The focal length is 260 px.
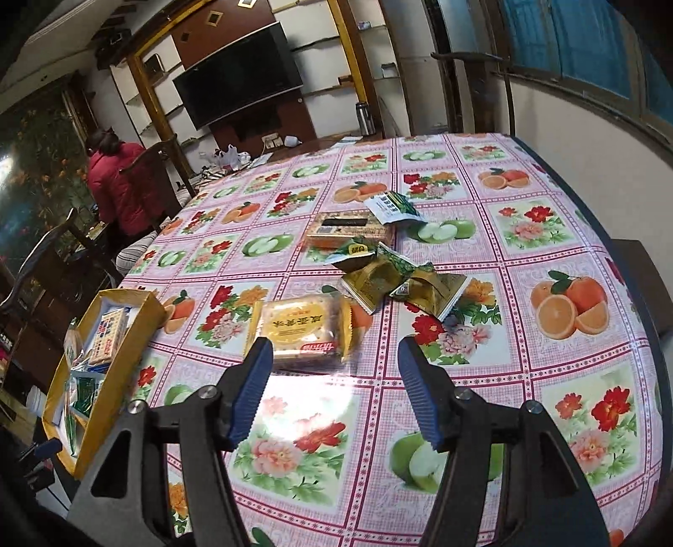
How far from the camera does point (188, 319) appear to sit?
0.301 meters

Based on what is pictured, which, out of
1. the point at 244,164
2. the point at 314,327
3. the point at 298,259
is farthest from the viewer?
the point at 244,164

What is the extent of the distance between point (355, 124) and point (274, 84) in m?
0.824

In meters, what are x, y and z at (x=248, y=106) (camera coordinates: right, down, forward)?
(-0.812, -1.622, 1.972)

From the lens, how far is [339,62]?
1.619m

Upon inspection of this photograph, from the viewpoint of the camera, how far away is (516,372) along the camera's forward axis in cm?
15.3

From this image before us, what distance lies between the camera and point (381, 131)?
6.191 ft

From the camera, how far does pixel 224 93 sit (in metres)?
1.783

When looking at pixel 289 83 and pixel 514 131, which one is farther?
pixel 289 83

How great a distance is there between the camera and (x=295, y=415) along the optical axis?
0.606ft

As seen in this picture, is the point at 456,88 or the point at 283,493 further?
the point at 456,88

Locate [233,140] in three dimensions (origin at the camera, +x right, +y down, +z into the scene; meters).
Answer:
(-1.041, -1.409, 2.255)

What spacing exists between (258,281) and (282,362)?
134 millimetres

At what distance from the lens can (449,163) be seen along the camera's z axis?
40.1cm

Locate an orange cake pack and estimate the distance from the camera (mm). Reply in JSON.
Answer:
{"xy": [303, 328], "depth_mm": 219}

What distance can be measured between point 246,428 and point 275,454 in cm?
12.7

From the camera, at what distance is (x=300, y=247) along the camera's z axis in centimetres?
33.5

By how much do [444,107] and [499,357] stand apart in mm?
2233
